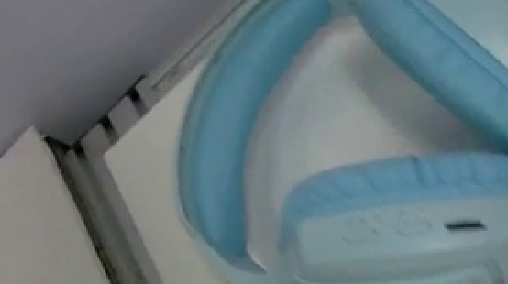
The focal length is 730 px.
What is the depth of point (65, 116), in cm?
53.7
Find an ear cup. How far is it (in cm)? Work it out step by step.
Pixel: (408, 26)
Opposite edges: (434, 94), (478, 42)
Span in pixels = √((478 - 434)² + (94 - 42)²) = 68 px
Physical span ≈ 2.7 cm
Depth = focal length × physical span / span in pixels = 730 × 2.7 / 68 = 29.0 cm
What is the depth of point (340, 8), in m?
0.402
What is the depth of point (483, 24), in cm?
28.8
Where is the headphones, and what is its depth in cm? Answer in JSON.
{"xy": [395, 235], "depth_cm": 28.0}
